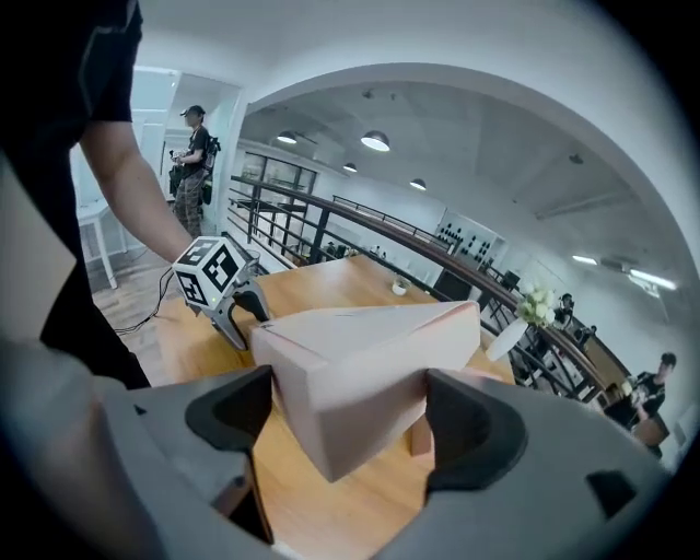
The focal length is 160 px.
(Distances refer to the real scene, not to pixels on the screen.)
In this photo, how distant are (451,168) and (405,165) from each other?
167.0 centimetres

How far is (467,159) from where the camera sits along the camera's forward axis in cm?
338.9

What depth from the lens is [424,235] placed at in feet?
20.801

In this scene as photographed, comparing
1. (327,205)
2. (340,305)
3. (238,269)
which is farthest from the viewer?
(327,205)

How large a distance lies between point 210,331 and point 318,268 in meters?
0.466

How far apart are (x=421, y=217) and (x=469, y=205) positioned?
6.256ft

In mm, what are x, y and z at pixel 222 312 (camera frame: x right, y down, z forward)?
(-207, 41, 231)

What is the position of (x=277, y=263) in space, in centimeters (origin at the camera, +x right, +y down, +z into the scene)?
(-85.0, -28.5, 185.5)

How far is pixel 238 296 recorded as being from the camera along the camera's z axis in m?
0.291

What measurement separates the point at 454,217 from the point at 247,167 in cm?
825.8

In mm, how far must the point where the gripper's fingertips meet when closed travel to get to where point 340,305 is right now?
425

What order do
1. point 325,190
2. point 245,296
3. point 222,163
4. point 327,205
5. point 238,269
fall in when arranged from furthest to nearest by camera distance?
point 325,190
point 222,163
point 327,205
point 245,296
point 238,269

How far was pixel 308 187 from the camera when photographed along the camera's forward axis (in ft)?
22.400

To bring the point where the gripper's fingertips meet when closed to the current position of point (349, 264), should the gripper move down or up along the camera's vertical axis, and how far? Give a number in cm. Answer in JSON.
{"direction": "up", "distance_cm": 16.9}

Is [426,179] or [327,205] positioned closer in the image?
[327,205]

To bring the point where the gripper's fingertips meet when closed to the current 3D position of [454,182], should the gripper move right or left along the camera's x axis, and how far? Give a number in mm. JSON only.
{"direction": "right", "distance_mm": 3635}

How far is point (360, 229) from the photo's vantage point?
736.0cm

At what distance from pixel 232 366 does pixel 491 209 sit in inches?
275.67

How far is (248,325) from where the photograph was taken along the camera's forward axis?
1.137 ft

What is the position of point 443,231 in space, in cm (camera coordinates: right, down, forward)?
(419.9, -247.9, 654.7)

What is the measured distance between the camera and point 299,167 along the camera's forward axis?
19.226 ft

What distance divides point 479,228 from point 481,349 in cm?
754.7

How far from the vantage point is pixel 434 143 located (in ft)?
11.166

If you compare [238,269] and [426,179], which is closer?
[238,269]

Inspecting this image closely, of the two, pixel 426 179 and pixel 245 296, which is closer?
pixel 245 296

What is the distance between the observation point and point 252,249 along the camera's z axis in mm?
2025

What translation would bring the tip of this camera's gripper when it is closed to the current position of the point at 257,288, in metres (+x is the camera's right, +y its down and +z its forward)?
(-0.173, -0.051, 0.194)
